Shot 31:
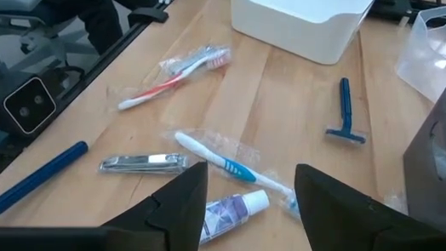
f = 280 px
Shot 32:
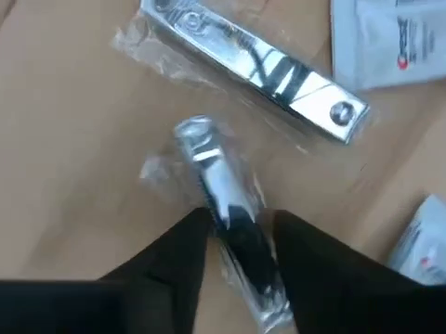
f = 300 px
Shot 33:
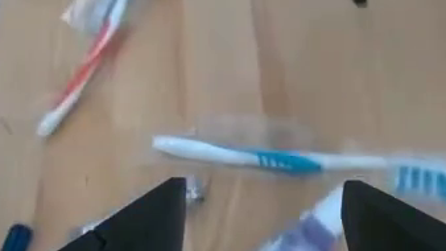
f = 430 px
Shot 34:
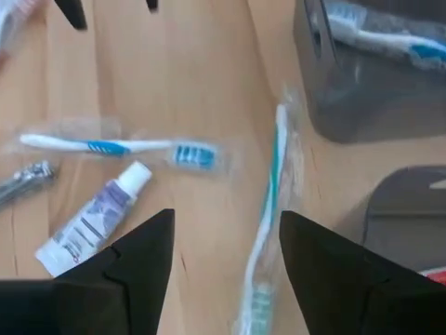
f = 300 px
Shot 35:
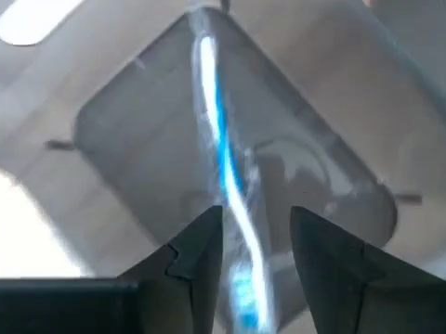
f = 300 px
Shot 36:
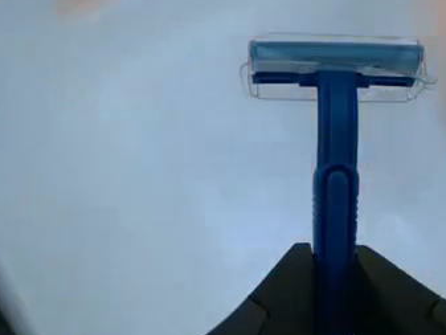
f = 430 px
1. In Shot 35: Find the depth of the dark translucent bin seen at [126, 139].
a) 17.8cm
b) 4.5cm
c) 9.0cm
a) 17.8cm
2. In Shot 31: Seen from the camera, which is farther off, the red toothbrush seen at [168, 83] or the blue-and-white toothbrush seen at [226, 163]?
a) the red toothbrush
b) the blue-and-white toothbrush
a) the red toothbrush
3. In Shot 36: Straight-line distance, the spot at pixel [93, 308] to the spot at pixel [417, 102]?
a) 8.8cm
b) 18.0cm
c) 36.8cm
b) 18.0cm
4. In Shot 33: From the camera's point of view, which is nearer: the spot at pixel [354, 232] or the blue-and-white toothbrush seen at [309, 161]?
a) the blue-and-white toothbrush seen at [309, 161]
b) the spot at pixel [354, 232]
b) the spot at pixel [354, 232]
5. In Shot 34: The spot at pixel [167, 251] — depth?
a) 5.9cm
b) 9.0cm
b) 9.0cm
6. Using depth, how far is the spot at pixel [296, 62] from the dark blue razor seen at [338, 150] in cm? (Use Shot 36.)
2.2cm.
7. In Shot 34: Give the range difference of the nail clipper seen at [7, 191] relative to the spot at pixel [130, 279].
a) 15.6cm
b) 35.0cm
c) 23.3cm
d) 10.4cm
a) 15.6cm
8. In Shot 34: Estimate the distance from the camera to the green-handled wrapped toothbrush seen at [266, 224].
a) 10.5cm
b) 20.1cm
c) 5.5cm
b) 20.1cm
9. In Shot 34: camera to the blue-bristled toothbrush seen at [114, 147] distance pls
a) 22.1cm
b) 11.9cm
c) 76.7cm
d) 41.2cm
a) 22.1cm
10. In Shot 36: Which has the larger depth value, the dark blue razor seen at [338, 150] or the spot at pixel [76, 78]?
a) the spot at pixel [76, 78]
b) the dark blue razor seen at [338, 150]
a) the spot at pixel [76, 78]
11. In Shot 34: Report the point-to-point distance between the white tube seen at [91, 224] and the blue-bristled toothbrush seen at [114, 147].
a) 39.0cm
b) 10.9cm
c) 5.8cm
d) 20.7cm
c) 5.8cm
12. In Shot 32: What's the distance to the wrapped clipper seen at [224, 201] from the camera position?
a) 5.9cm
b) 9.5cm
b) 9.5cm
